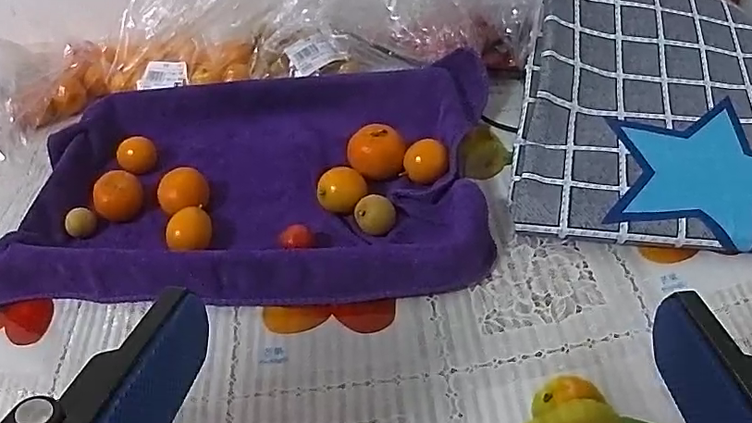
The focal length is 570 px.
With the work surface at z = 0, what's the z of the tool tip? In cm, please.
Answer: 17.3 cm.
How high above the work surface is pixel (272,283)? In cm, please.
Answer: 1.8 cm.
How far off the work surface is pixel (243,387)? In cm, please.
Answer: 0.0 cm.
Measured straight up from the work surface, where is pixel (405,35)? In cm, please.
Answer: 4.6 cm.
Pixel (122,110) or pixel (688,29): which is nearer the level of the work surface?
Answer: Pixel (122,110).
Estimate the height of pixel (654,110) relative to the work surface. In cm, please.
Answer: 3.1 cm.
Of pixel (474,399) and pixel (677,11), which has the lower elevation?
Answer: Pixel (474,399).
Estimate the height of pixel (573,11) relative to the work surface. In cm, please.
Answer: 7.3 cm.
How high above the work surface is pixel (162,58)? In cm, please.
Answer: 4.0 cm.
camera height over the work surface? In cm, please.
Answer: 27.7 cm.
